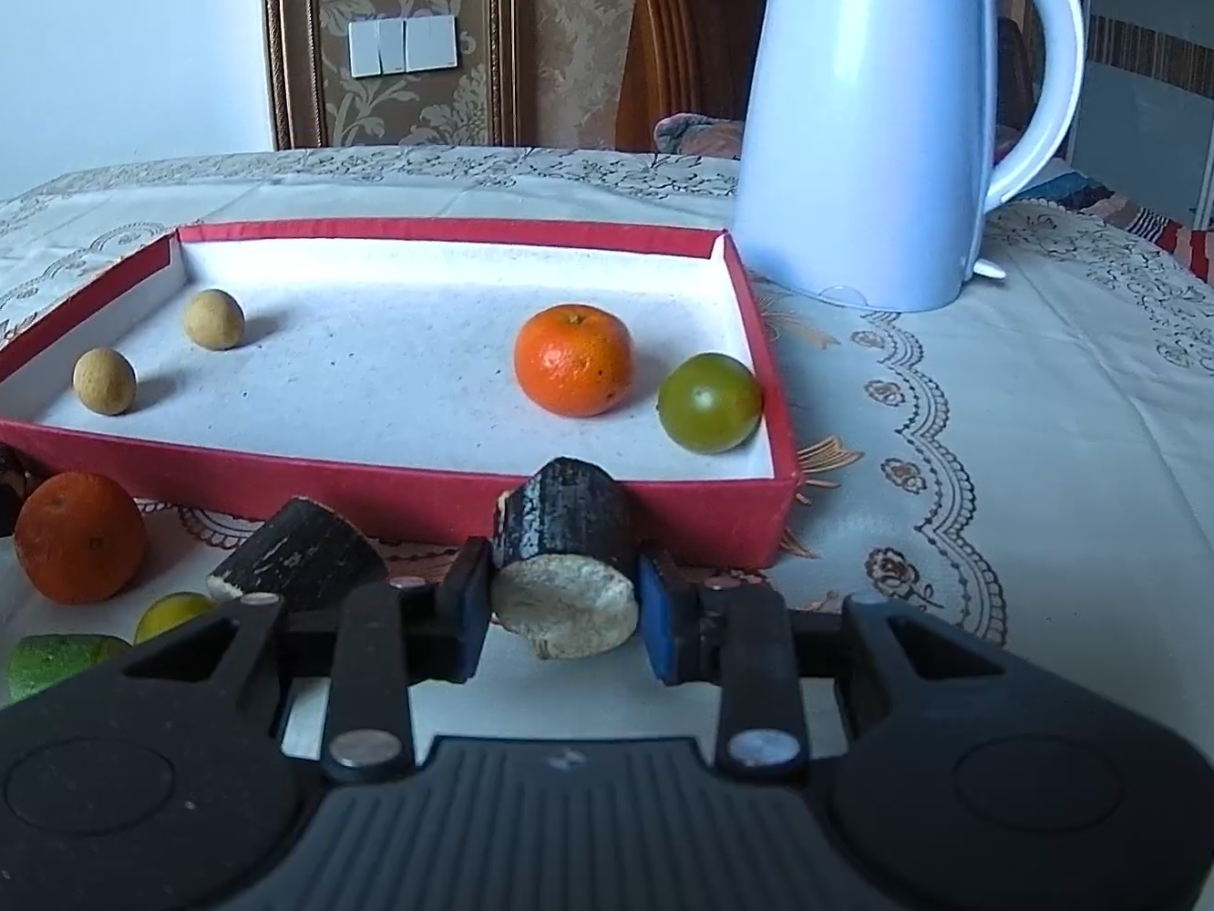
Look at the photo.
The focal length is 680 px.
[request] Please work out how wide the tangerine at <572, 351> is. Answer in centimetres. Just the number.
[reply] 4.2
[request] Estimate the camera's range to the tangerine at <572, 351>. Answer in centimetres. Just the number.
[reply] 23.1
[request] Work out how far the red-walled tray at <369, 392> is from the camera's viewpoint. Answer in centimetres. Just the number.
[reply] 26.3
